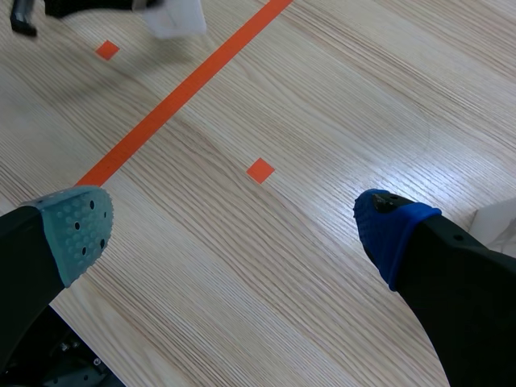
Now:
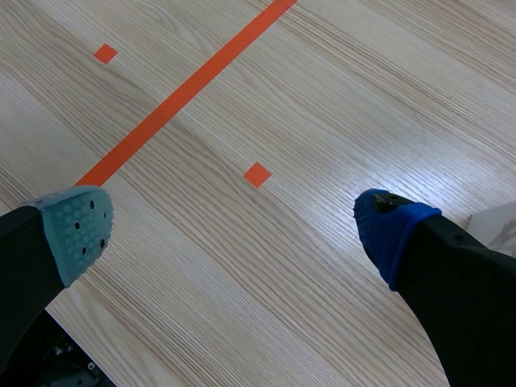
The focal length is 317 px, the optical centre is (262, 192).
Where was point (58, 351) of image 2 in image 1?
[64, 347]
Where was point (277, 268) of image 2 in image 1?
[281, 264]
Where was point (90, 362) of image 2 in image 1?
[96, 358]
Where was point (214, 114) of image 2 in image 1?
[217, 110]
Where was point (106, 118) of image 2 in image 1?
[108, 115]
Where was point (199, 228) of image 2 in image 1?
[202, 224]
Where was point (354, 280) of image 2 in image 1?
[358, 276]
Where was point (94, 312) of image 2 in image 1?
[99, 308]
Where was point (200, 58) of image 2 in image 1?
[202, 54]
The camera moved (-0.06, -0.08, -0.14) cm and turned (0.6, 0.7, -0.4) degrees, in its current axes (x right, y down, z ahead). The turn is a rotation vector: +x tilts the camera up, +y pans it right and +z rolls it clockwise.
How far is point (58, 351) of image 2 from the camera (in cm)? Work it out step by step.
Match in image 1: (64, 347)
Lens distortion: small
Corrected for the turn = (64, 347) rotated by (-0.6, -0.7, 0.4) degrees = (56, 351)
Shift in x = 56 - 58 = -2 px, too small to triangulate
Depth ≈ 25.7 cm
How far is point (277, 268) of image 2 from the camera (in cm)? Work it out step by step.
Match in image 1: (281, 264)
Lens distortion: small
Corrected for the turn = (281, 264) rotated by (-0.6, -0.7, 0.4) degrees = (277, 268)
Shift in x = 277 - 277 = 0 px, too small to triangulate
Depth ≈ 28.0 cm
